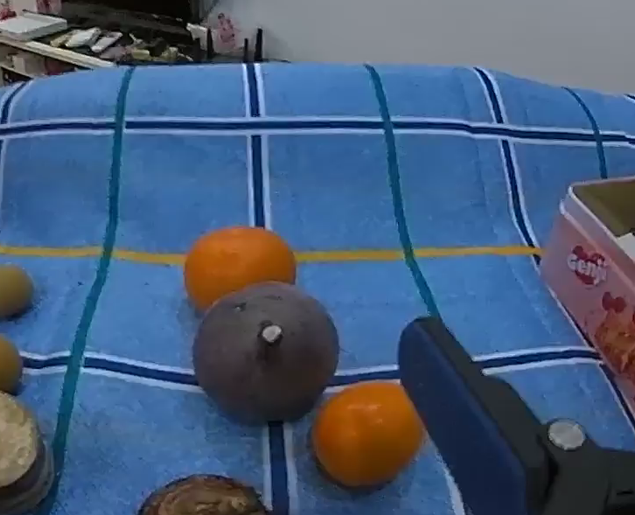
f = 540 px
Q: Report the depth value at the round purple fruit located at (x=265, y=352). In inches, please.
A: 6.5 inches
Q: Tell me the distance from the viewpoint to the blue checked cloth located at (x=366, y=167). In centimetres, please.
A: 29.9 centimetres
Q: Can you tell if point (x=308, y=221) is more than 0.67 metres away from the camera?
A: No
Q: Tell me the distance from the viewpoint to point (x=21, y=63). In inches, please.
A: 72.2 inches
